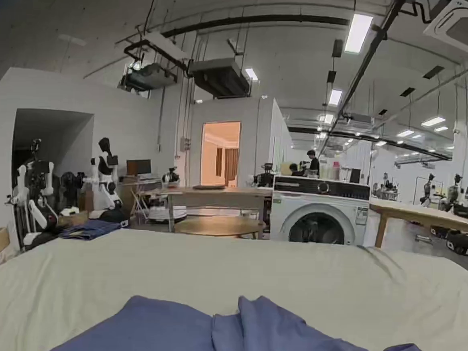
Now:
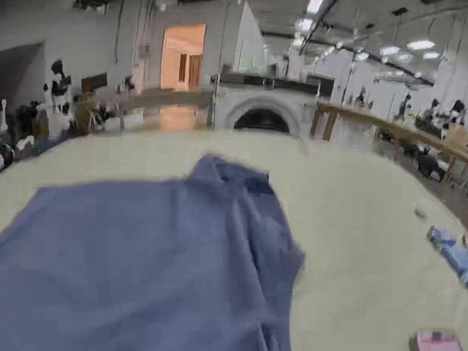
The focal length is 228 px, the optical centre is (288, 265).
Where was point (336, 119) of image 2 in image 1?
[387, 221]
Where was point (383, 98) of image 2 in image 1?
[407, 182]
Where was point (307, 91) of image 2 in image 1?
[359, 193]
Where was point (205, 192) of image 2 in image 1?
[331, 348]
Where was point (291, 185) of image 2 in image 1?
[396, 319]
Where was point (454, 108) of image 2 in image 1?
out of view
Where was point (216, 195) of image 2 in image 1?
out of view
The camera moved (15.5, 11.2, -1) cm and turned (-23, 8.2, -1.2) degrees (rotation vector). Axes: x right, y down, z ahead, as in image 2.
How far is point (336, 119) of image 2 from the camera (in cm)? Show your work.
In image 1: (387, 221)
Lens distortion: too large to triangulate
Depth by eye ≈ 121.5 cm
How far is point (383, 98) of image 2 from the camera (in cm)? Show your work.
In image 1: (407, 182)
Lens distortion: too large to triangulate
Depth by eye ≈ 554.7 cm
